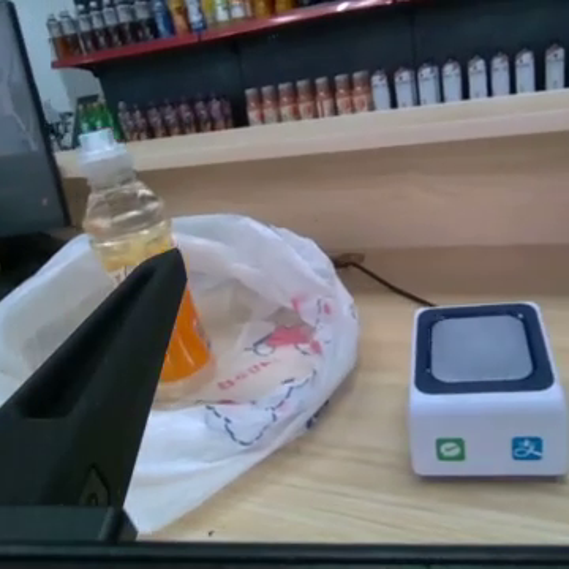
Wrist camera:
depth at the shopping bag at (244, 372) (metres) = 0.484
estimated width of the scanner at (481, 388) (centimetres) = 9.1
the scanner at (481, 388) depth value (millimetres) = 324
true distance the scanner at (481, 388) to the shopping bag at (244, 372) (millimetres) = 242
